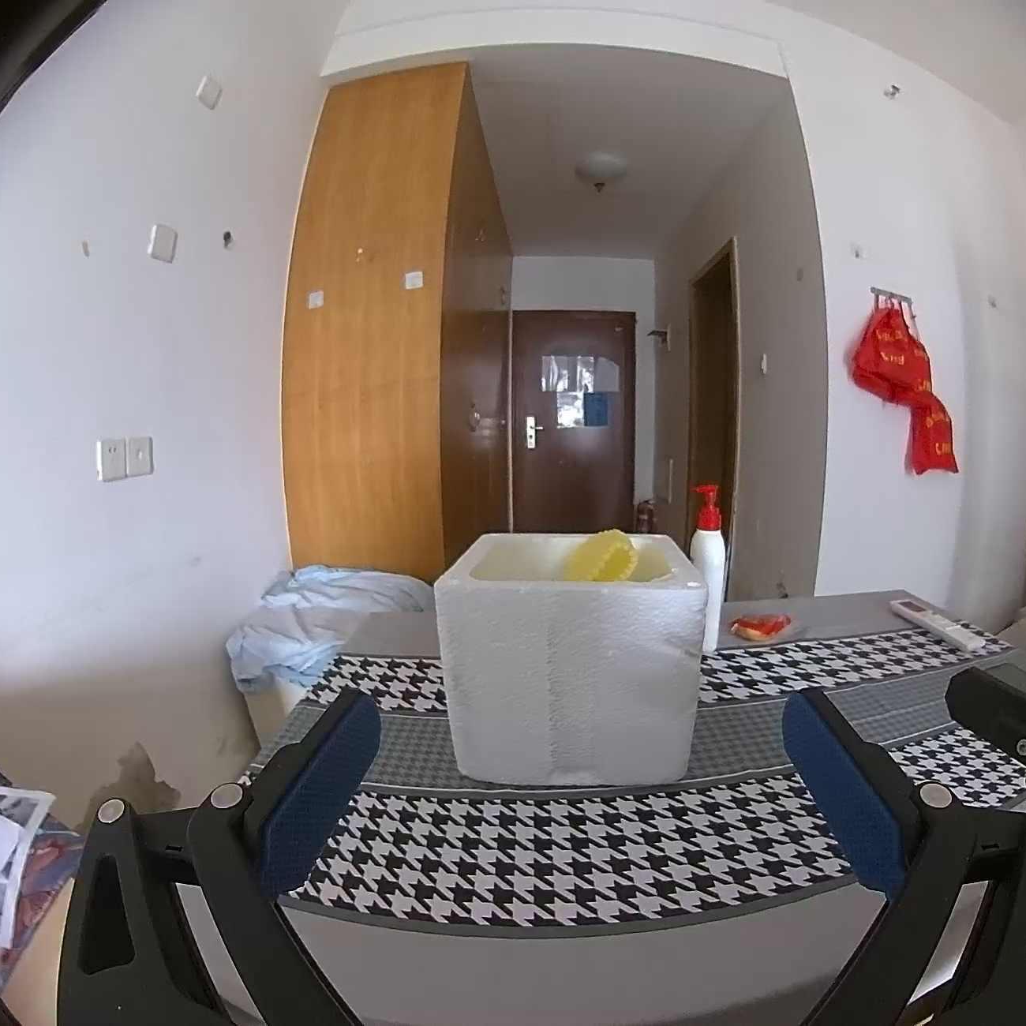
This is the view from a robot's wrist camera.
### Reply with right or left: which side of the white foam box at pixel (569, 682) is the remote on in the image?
right

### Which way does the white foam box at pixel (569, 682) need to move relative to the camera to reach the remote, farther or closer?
farther

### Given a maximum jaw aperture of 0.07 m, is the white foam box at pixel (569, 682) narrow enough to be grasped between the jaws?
nope

